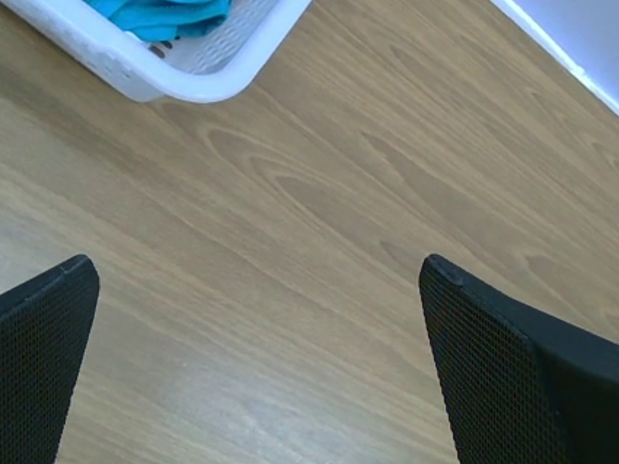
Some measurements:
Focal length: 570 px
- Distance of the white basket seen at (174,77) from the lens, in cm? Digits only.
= 25.9
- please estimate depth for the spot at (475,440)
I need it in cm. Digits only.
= 11.5
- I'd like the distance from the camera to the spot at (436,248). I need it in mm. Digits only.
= 459
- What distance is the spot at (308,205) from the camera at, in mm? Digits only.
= 407
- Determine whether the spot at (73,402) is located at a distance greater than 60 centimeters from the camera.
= Nope.
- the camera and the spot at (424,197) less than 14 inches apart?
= Nope.
